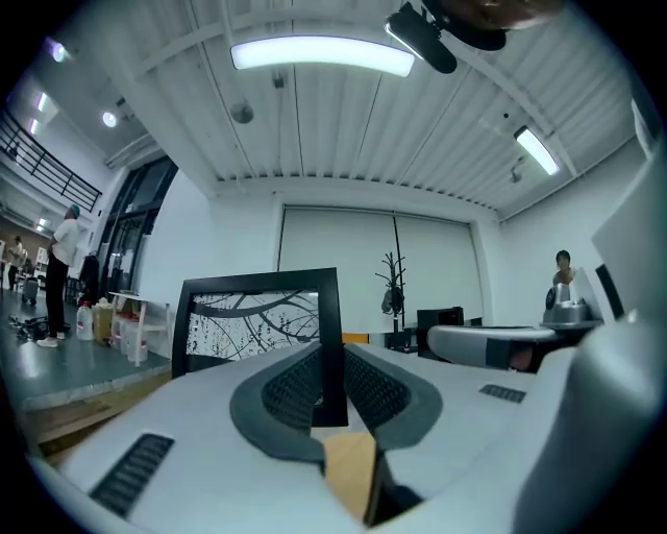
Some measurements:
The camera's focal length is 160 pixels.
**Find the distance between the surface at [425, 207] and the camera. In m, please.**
The distance from the camera to the surface at [425, 207] is 2.28 m.

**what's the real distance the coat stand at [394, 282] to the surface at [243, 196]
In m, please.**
The coat stand at [394, 282] and the surface at [243, 196] sit about 2.45 m from each other.

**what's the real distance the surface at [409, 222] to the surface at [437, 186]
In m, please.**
distance from the surface at [409, 222] to the surface at [437, 186] is roughly 0.80 m

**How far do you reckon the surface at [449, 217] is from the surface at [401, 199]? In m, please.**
The Euclidean distance from the surface at [449, 217] to the surface at [401, 199] measures 1.16 m.

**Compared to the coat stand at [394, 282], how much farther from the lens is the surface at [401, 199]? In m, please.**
Seen from the camera, the surface at [401, 199] lies further off than the coat stand at [394, 282] by about 0.42 m.

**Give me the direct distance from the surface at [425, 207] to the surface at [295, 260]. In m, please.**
The real-world distance between the surface at [425, 207] and the surface at [295, 260] is approximately 2.25 m.

